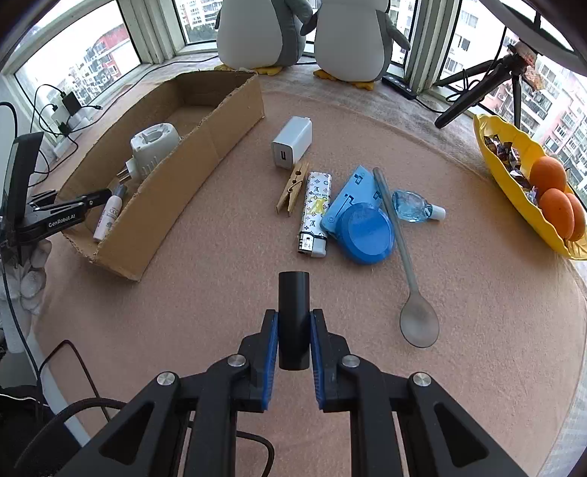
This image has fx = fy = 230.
distance from camera to the spot at (202,159), in millimeters?
205

Which is nearest the camera out of the spot at (217,376) and the spot at (216,173)?
spot at (217,376)

Pick the nearer of the spot at (94,286) and the spot at (470,334).
spot at (470,334)

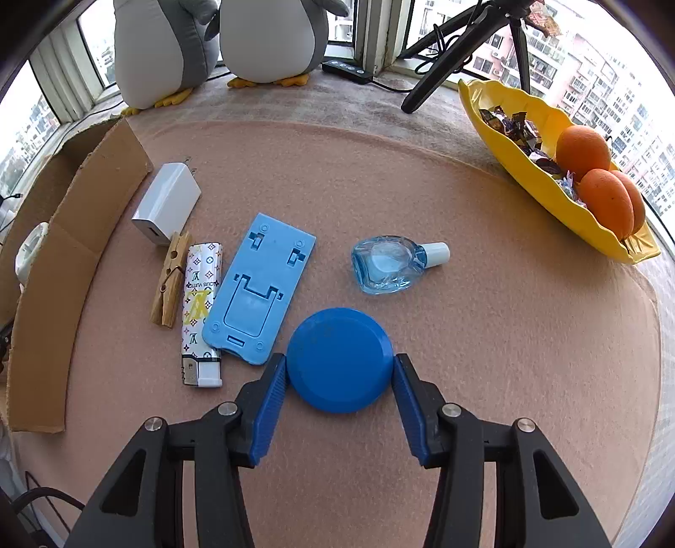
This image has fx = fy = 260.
distance from camera to the spot at (225,439), in millimeters?
63

Which is nearest the camera out of the spot at (336,76) and the spot at (465,162)?
spot at (465,162)

Pick the nearer of the spot at (267,81) and the spot at (225,175).
spot at (225,175)

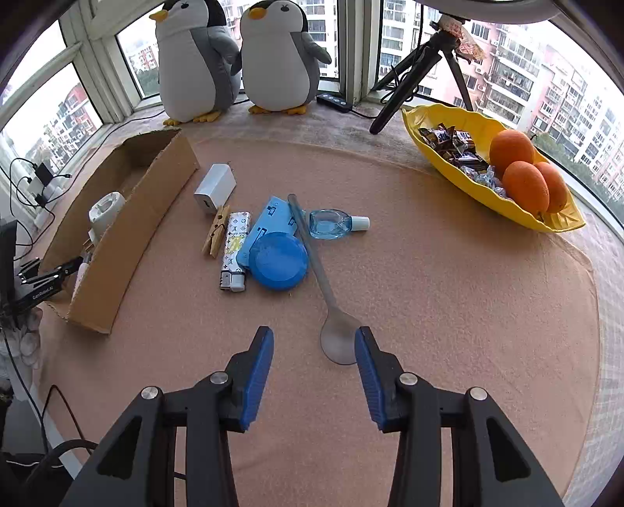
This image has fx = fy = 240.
distance from camera to the spot at (234,300), in millimeters?
202

Which is nearest the camera out of the spot at (177,303) and the spot at (233,454)?
spot at (233,454)

Pick the nearer of the spot at (505,257) and the spot at (272,408).
spot at (272,408)

